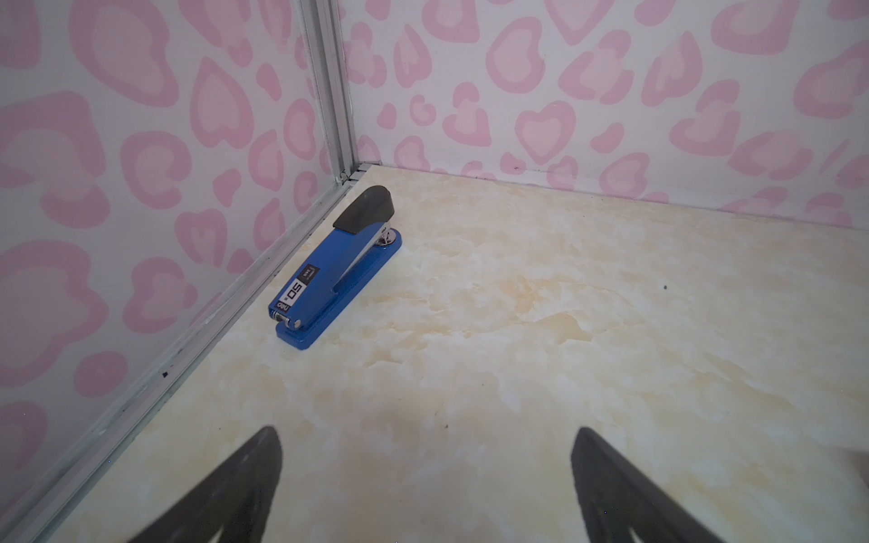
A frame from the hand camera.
Does the blue stapler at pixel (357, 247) lie on the left-hand or right-hand side of the gripper?
Left.
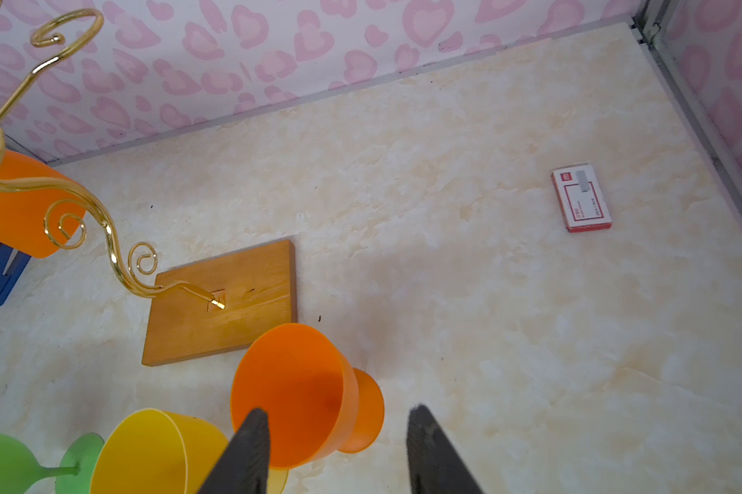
Does the small red-and-white box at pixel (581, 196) lie on the left-hand or right-hand side of the gripper?
Right.
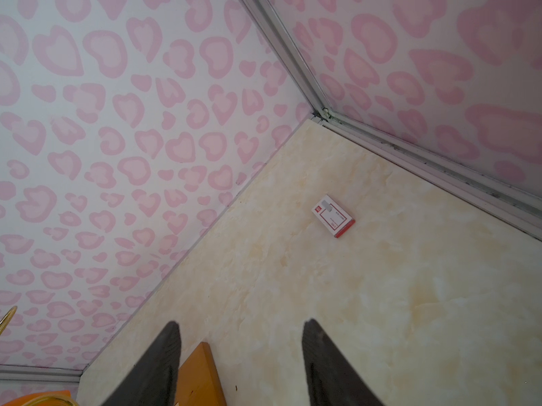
Does the small red-and-white box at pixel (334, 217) lie on the left-hand or right-hand side of the gripper?
Right.
